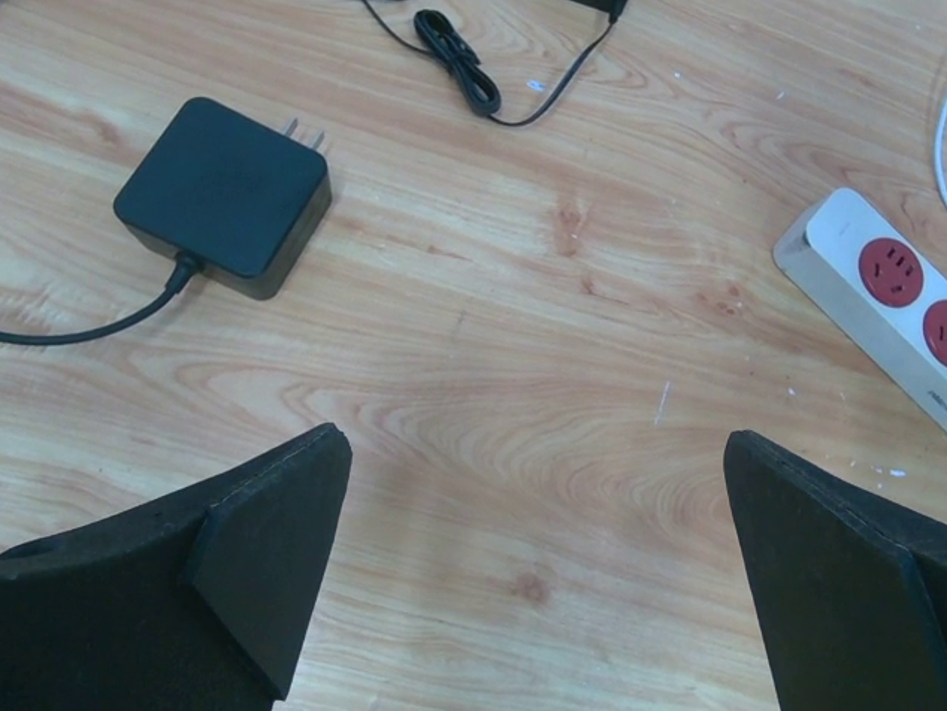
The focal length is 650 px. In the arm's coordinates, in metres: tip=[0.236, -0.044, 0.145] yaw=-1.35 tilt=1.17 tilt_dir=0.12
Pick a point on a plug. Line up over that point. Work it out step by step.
Plug: pixel (224, 199)
Spot straight below the gripper: (469, 489)
Offset right in the image ≈ -0.107 m
Offset up in the image ≈ 0.105 m
Image right, in the arm's axes = (cos(yaw), sin(yaw)) = (cos(-1.35), sin(-1.35)) = (0.219, -0.976)
Image up, in the arm's axes = (-sin(yaw), cos(yaw)) = (0.976, 0.219)
Move = offset right × image right + offset up × image up = -0.107 × (0.219, -0.976) + 0.105 × (0.976, 0.219) = (0.079, 0.127) m
Goal = tip + move = (0.236, -0.044) + (0.079, 0.127) = (0.315, 0.083) m
Length of the move = √(0.079² + 0.127²) = 0.150 m
Lined up before the move (within 0.02 m)? 0.150 ≥ 0.02, so no
